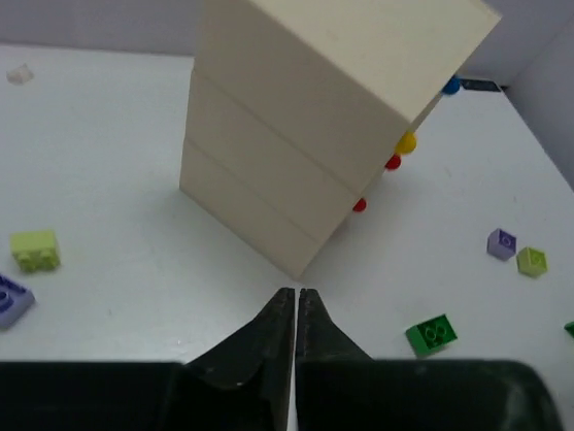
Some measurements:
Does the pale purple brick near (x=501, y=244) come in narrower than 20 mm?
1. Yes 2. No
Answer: 2
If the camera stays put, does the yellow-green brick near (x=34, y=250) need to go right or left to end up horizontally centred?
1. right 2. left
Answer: 1
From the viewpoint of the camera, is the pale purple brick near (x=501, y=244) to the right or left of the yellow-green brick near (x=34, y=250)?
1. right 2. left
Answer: 1
